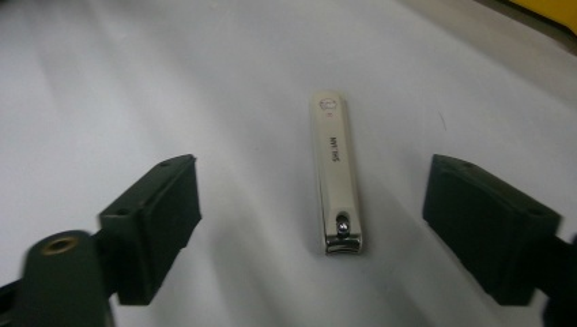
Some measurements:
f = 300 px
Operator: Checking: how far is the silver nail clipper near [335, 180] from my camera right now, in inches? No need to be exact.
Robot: 4
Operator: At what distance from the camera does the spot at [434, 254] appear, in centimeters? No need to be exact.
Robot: 10
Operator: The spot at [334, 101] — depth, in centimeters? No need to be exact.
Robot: 13
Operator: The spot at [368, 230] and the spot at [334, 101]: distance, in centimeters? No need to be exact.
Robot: 6
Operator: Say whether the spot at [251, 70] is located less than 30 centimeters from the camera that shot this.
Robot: Yes.
